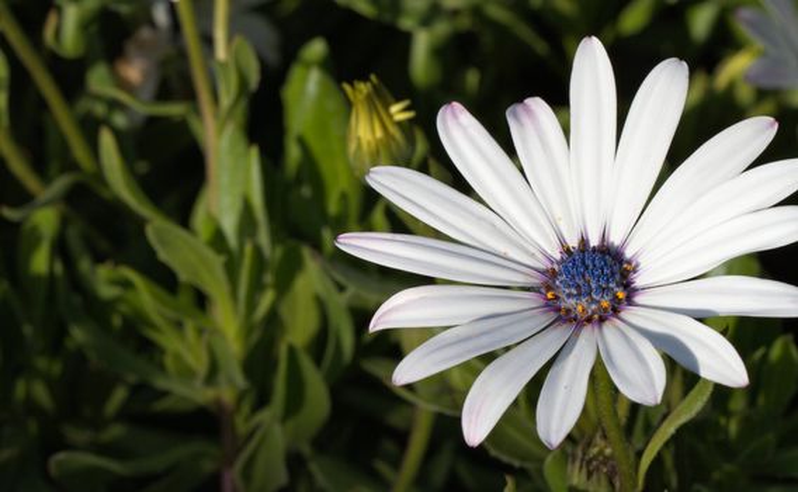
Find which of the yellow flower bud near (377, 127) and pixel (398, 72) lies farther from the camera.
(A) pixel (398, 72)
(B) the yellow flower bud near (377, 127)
A
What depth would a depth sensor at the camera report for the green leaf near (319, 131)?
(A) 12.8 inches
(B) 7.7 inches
A
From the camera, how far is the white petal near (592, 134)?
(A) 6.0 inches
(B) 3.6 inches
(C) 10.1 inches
C
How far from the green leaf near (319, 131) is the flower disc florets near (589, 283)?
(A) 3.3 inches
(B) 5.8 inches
A
